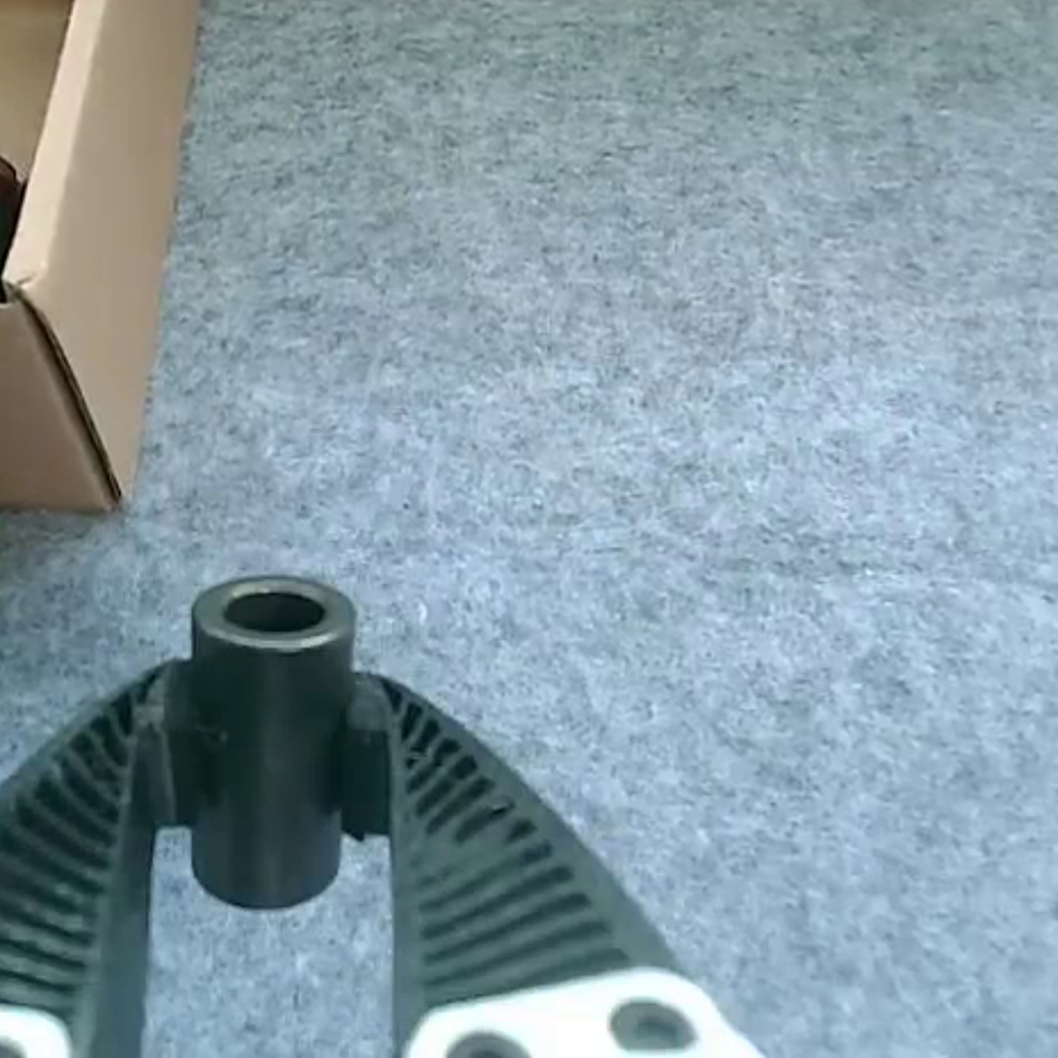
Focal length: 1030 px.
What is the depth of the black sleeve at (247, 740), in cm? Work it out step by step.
Real size ~ 2.0 cm
Edge pixels: (177, 737), (346, 746)
Size in pixels = sqrt((346 - 177)**2 + (746 - 737)**2) = 169 px
Depth = focal length * real size / size in pixels = 1030 * 2.0 / 169 = 12.2 cm
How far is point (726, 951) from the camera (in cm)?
16.3
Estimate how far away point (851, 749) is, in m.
0.179
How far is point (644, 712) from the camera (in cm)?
18.4
